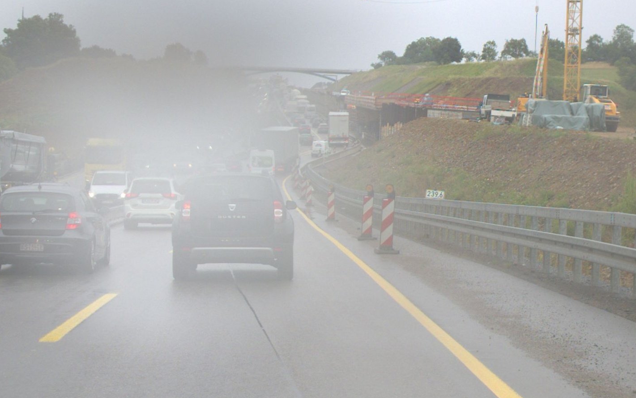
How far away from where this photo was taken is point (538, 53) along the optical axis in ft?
30.7

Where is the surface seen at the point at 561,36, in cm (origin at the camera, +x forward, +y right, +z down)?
(919, 146, -96)

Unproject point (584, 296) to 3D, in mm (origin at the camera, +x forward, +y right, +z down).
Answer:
(9243, 1600, 581)

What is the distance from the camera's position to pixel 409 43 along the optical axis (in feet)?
108

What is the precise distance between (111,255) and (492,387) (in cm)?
1269

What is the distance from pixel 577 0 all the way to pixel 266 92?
41.7ft

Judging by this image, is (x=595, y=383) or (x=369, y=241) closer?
(x=595, y=383)

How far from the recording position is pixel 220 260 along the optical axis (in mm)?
22142

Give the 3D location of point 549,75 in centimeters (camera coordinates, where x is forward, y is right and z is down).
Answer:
(927, 140, -74)

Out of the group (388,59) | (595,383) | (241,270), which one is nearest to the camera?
(595,383)

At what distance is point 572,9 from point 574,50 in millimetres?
247

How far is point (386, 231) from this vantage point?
4099 centimetres

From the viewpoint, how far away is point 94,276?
76.6 feet

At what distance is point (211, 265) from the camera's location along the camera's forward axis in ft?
71.9

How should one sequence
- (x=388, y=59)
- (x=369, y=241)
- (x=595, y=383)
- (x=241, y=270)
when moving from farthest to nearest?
1. (x=388, y=59)
2. (x=369, y=241)
3. (x=241, y=270)
4. (x=595, y=383)

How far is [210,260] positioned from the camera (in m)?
22.0

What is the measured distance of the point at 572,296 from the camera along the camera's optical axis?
9.28 meters

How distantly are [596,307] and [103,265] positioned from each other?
15.1m

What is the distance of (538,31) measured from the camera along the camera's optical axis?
9276mm

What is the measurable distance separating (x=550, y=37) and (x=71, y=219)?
1470cm

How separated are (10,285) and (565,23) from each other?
1522cm

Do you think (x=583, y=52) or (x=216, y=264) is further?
(x=216, y=264)
